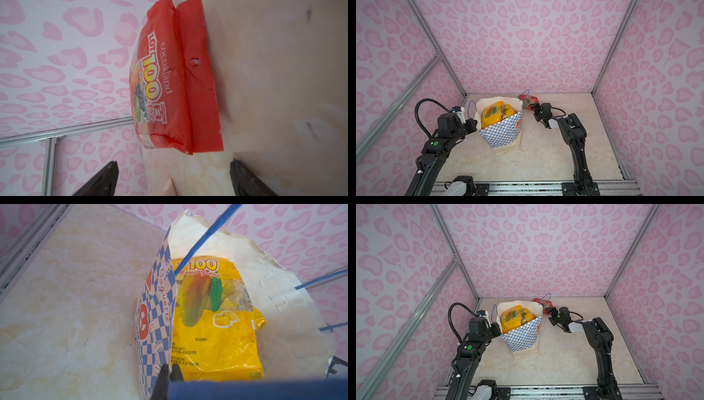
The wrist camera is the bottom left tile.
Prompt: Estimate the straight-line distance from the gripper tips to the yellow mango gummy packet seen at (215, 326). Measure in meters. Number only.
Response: 0.095

